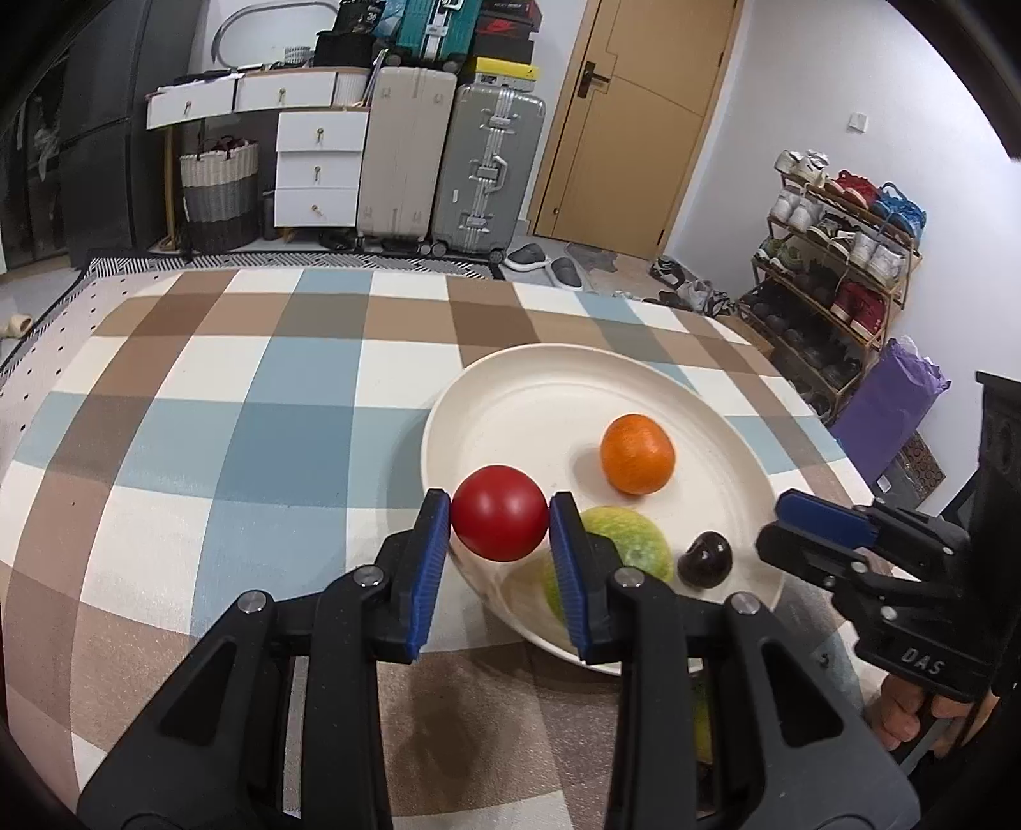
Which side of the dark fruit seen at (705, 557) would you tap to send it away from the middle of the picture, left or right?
left
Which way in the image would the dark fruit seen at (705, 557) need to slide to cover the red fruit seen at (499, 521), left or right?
left
